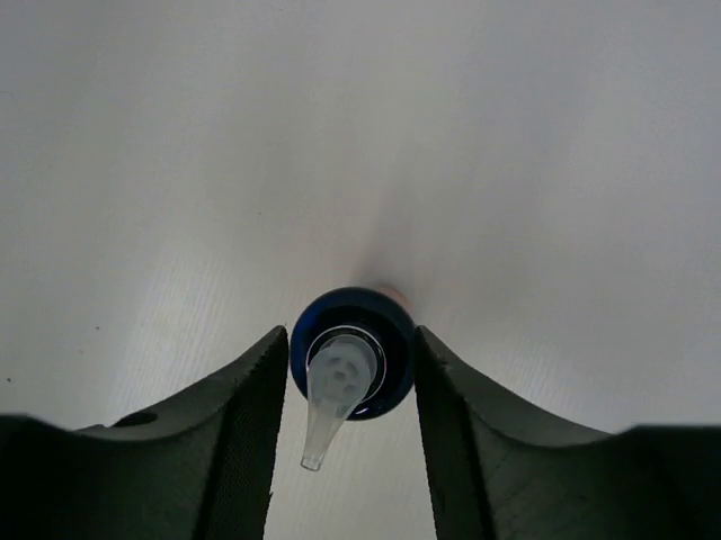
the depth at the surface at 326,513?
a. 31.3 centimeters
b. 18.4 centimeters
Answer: a
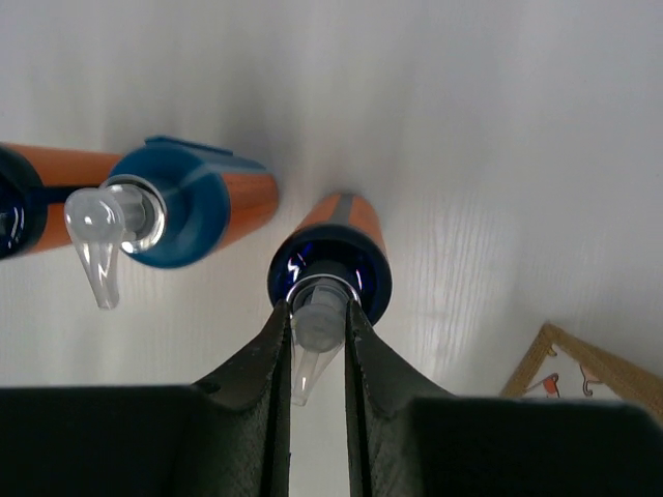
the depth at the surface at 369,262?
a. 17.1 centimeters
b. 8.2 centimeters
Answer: a
